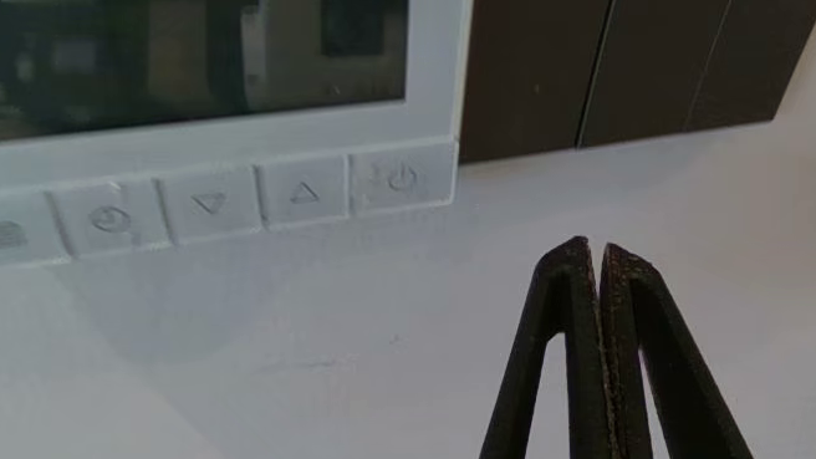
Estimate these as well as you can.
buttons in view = yes
